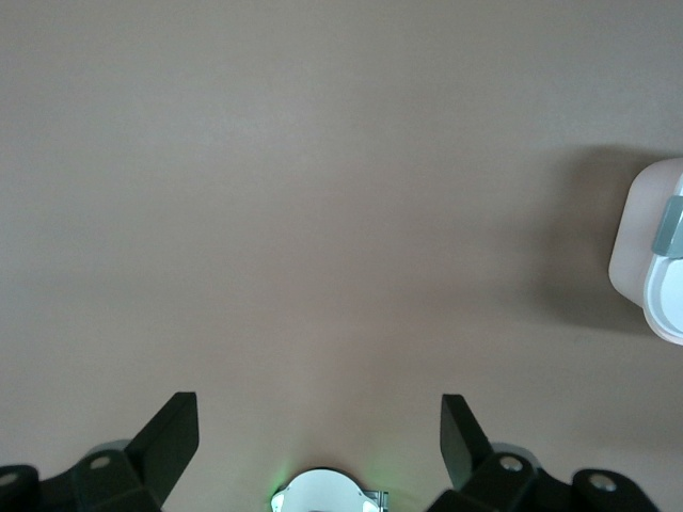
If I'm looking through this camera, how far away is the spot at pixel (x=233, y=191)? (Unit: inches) 24.5 in
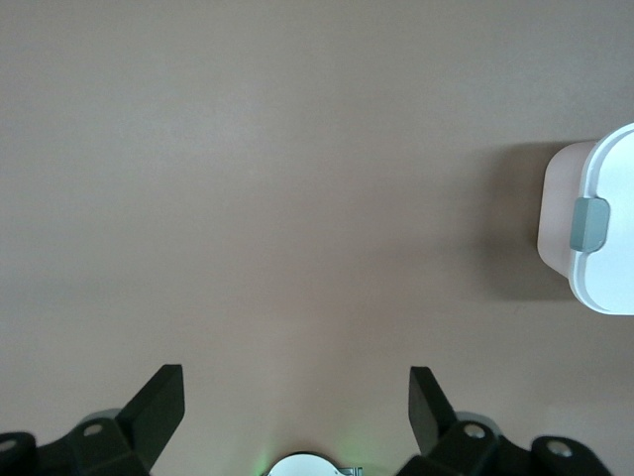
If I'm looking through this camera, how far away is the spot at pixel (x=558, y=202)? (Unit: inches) 20.9 in
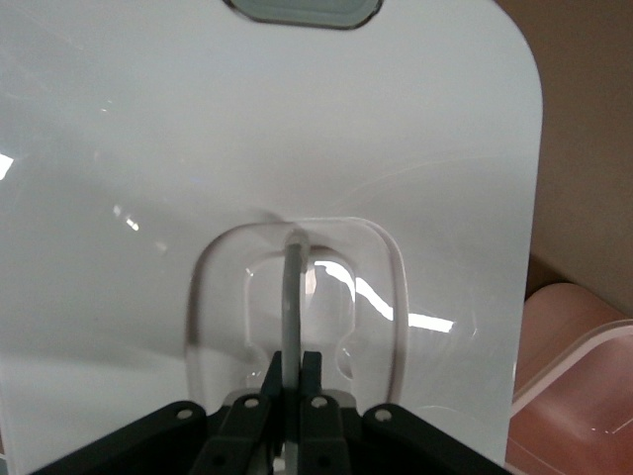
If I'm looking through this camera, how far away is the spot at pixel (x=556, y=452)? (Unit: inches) 20.6 in
